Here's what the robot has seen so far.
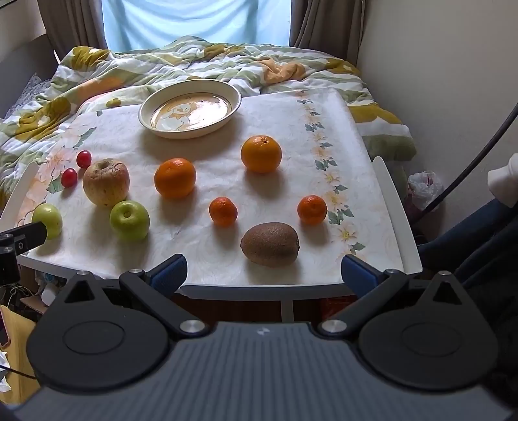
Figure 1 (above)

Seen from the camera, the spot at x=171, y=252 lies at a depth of 10 in.
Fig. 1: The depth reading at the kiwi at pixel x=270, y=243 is 9 in.
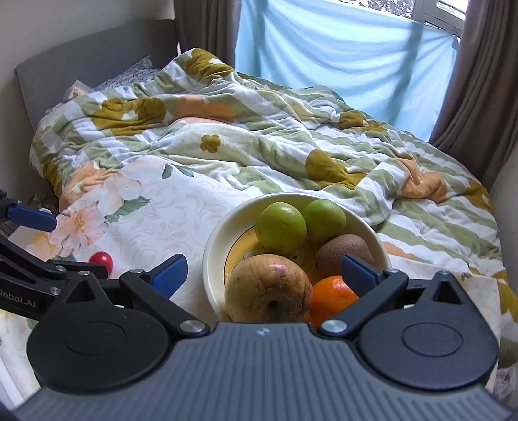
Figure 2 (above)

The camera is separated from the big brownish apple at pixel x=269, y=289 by 6 in.
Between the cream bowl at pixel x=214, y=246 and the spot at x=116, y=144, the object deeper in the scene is the spot at x=116, y=144.
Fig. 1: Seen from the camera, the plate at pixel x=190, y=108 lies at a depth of 17 in.
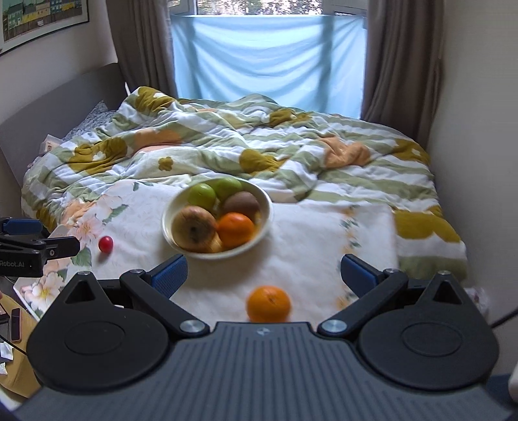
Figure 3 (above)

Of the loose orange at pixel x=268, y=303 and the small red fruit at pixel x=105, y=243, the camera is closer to the loose orange.
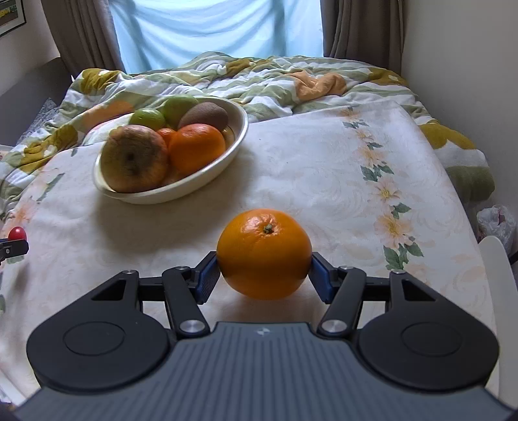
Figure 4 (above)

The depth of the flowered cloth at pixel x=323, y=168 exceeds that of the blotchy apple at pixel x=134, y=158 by 2 in.
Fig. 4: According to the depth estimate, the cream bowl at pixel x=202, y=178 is 8 in from the camera.
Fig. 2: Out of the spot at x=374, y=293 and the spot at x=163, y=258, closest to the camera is the spot at x=374, y=293.
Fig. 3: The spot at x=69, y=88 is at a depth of 39 in.
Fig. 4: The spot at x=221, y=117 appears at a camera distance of 10 in.
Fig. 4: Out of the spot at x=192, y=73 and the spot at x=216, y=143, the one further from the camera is the spot at x=192, y=73.
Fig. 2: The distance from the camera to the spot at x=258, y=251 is 10 in.
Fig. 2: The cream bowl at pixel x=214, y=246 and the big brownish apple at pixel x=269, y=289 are 3 in apart.
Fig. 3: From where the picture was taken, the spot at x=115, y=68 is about 52 in away.
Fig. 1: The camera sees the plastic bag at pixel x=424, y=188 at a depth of 27 in.
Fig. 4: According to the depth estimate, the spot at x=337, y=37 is 40 in from the camera.
